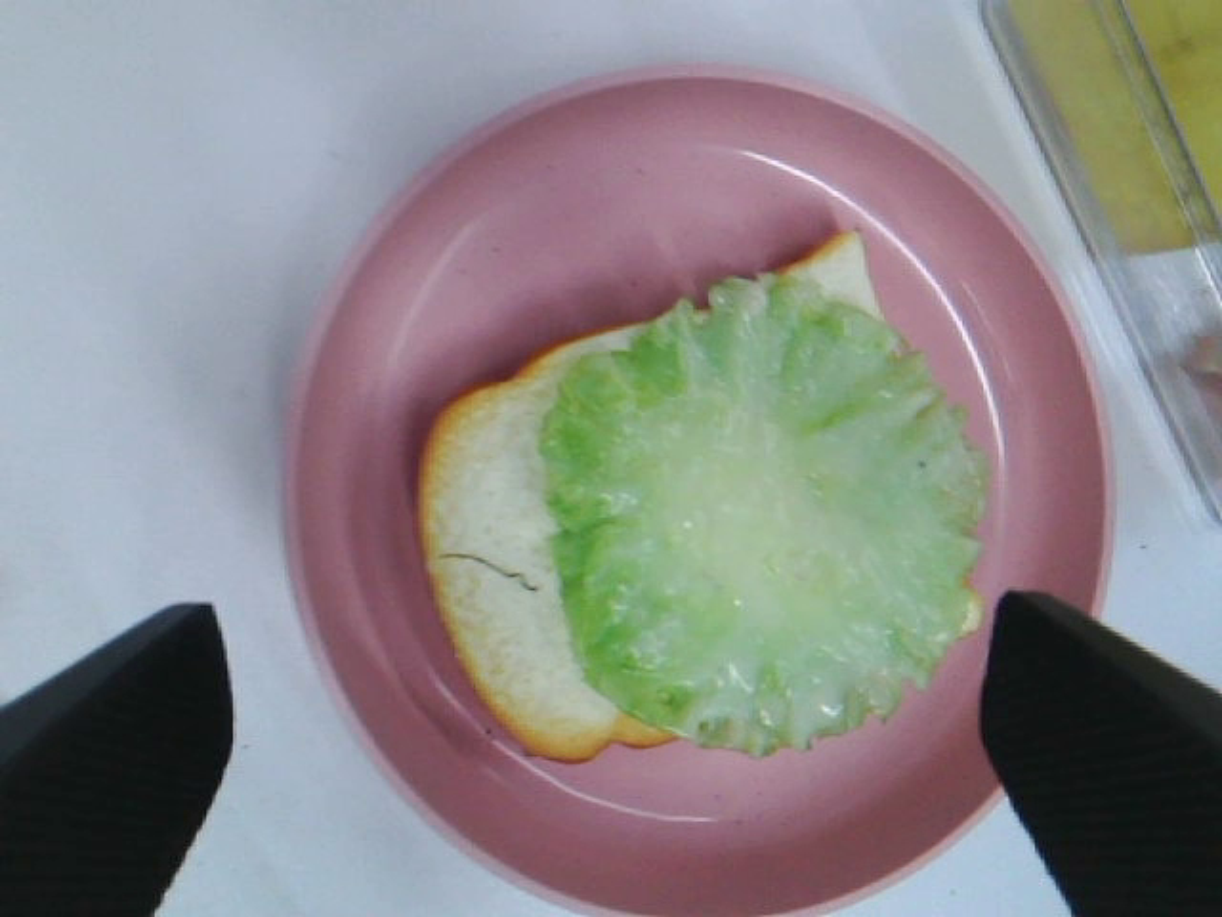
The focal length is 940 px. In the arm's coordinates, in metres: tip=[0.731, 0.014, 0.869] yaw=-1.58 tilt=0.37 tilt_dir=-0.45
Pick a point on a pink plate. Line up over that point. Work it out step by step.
Pink plate: pixel (600, 201)
Spot straight below the gripper: (523, 532)
Gap right in the picture ~ 0.021 m
Gap up in the picture ~ 0.084 m
Picture right, in the arm's axes = (cos(yaw), sin(yaw)) = (cos(-1.58), sin(-1.58)) = (-0.009, -1.000)
Picture up, in the arm's axes = (-sin(yaw), cos(yaw)) = (1.000, -0.009)
Move = gap right * picture right + gap up * picture up = 0.021 * (-0.009, -1.000) + 0.084 * (1.000, -0.009) = (0.084, -0.022) m
Target = tip + move = (0.731, 0.014) + (0.084, -0.022) = (0.815, -0.008) m
Distance to move = sqrt(0.084**2 + (-0.022)**2) = 0.087 m
Lined up before moving (within 0.02 m)? 0.087 >= 0.02, so no
